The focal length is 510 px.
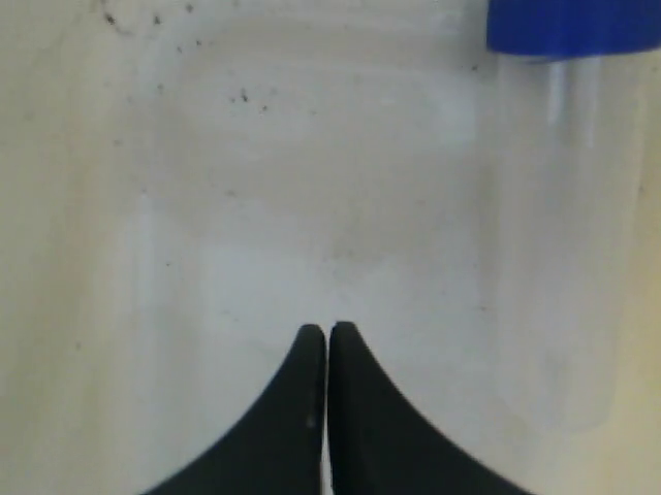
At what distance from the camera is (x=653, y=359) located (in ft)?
0.454

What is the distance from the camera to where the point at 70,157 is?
0.133 meters

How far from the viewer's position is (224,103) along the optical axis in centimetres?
13.3

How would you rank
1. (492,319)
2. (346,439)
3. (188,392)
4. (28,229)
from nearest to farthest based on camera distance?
(346,439)
(28,229)
(492,319)
(188,392)

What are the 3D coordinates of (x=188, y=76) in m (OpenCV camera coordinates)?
(-0.036, -0.039, 0.132)

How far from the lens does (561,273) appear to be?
137mm

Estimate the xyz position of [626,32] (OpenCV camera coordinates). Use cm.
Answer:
(5.3, -3.5, 9.1)

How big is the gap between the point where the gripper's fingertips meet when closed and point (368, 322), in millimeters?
33

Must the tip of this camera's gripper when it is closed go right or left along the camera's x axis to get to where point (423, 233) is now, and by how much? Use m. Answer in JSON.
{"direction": "right", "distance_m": 0.026}

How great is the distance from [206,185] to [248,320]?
4.3 centimetres

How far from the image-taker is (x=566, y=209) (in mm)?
131

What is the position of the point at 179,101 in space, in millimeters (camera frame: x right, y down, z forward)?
(-39, -33, 134)

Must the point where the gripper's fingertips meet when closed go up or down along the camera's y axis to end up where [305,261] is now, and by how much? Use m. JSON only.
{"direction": "up", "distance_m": 0.022}

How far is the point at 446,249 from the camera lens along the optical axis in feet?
0.457

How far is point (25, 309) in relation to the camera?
13.0 centimetres

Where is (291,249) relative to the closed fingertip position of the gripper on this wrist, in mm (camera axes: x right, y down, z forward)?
(-10, -26, 25)

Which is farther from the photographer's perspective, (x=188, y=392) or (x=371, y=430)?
(x=188, y=392)

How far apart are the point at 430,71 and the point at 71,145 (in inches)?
3.65

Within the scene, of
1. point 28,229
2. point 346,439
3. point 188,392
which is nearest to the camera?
point 346,439

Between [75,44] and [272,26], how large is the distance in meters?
0.047

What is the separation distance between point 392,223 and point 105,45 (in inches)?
3.39

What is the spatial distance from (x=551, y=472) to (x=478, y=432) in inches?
1.05

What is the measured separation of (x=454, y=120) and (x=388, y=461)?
0.087 meters

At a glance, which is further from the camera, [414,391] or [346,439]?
[414,391]

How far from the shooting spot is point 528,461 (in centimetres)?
16.1

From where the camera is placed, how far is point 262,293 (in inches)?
5.94
